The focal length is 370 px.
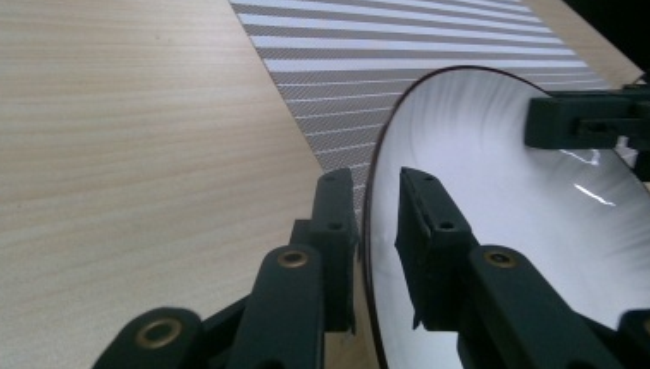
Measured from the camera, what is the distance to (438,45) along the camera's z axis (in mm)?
332

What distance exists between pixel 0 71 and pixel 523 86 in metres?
0.233

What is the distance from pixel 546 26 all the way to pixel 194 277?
56.8 centimetres

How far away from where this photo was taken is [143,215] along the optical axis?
5.88 inches

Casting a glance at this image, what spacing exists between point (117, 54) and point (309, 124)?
0.340 ft

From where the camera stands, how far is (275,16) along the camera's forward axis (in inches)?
10.32

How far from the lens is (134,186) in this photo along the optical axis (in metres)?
0.155

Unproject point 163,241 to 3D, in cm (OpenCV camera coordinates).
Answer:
(-6.2, 2.2, 14.6)

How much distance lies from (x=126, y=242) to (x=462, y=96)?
0.494ft

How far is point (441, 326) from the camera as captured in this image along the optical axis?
0.078m

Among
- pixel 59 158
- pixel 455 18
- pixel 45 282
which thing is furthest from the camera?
pixel 455 18

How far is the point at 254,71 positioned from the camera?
0.726 ft

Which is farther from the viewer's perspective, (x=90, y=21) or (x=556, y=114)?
(x=90, y=21)

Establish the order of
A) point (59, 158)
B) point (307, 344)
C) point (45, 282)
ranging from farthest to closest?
point (59, 158)
point (45, 282)
point (307, 344)

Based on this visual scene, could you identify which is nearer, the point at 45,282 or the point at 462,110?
the point at 45,282

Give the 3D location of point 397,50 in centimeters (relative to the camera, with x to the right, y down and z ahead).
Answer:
(5.9, -10.9, 29.8)

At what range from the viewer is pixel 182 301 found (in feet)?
0.449

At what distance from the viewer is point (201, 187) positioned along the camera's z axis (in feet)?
0.542

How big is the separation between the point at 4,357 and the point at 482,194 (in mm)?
184

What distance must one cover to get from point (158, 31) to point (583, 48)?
55.8 cm

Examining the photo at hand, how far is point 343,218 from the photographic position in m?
0.080

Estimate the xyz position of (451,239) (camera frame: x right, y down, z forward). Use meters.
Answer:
(0.025, 0.011, 0.072)

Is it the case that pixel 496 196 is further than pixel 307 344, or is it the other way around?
pixel 496 196
